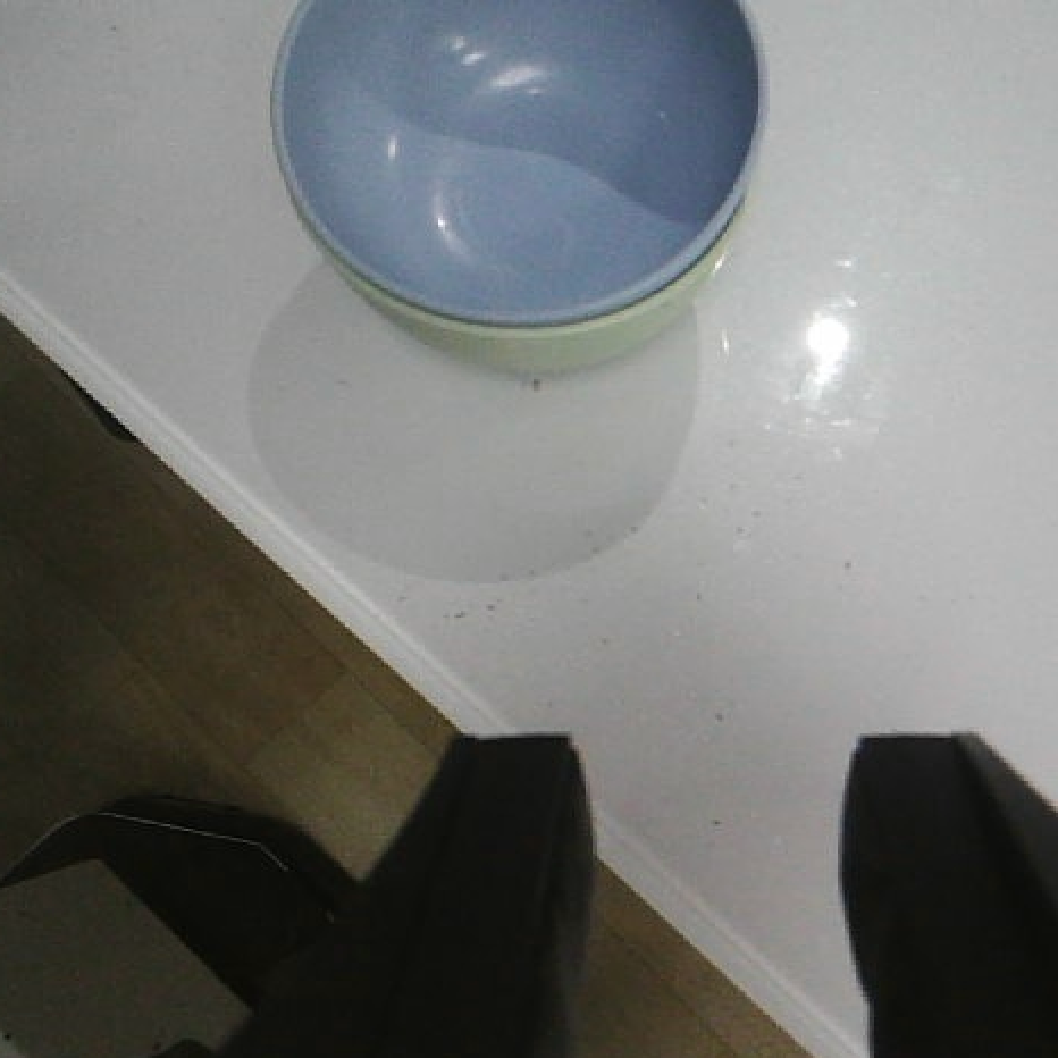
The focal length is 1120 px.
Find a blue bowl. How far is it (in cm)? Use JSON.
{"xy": [507, 160], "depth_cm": 37.2}
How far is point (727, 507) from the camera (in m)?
0.346
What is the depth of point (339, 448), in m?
0.343
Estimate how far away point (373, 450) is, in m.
0.344
